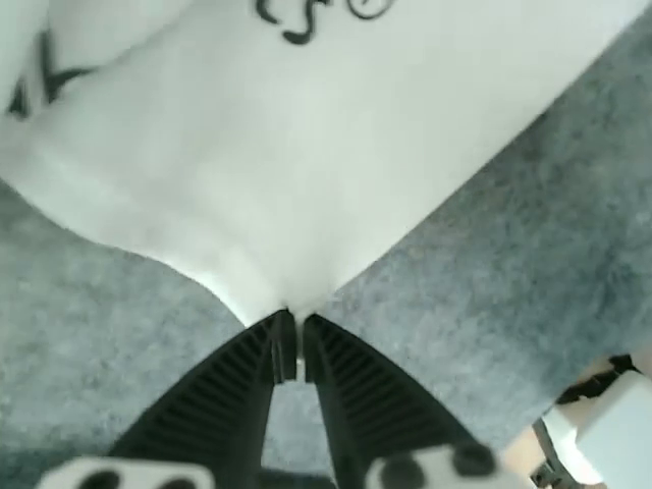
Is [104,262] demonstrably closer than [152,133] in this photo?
No

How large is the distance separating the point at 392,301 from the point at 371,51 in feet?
0.270

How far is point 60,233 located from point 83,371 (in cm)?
4.9

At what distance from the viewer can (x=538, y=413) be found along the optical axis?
0.696ft

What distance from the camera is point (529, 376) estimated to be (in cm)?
19.7

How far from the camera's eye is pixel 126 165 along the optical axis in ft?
0.356

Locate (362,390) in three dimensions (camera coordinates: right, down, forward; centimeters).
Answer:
(0.8, 3.1, 9.9)

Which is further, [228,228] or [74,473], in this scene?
[228,228]

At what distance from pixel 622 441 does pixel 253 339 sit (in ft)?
0.530

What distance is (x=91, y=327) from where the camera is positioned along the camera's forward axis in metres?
0.139

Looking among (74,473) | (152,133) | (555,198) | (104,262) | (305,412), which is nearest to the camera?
(74,473)

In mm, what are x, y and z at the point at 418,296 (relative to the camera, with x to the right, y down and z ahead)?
(33, 18, 162)

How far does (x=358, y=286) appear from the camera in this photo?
0.154m

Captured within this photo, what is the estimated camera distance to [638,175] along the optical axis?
0.513ft

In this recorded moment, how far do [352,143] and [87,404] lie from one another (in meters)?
0.121

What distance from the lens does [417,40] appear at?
0.118 m

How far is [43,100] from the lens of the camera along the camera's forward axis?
0.334 feet

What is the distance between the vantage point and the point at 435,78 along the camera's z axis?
0.120 metres

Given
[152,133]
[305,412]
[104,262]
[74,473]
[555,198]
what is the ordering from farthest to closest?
[305,412], [555,198], [104,262], [152,133], [74,473]

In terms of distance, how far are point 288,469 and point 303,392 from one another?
4.4 centimetres

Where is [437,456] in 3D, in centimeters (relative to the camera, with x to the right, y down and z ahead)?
(1.9, 3.5, 7.7)

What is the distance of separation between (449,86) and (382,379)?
3.03 inches
